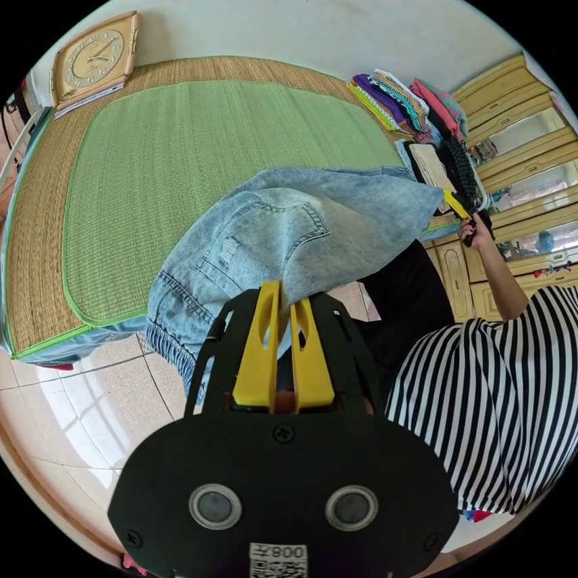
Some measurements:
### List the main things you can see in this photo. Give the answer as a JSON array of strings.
["bed", "woven mat", "clock", "denim garment", "folded clothes", "wooden cabinet", "person in a striped shirt", "gripper", "tiled floor"]

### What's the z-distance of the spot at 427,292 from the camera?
47.9 cm

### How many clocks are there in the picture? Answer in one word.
One

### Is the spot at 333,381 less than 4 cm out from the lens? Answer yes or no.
No

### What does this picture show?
A person in a striped top is handling a light blue denim garment with yellow-tipped grippers beside a bed covered with a green and tan mat, with piles of folded clothes nearby.

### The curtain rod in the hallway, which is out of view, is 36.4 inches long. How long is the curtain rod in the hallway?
The curtain rod in the hallway is 36.4 inches long.

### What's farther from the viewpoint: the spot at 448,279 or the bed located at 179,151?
The spot at 448,279

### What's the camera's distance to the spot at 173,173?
31.8 cm

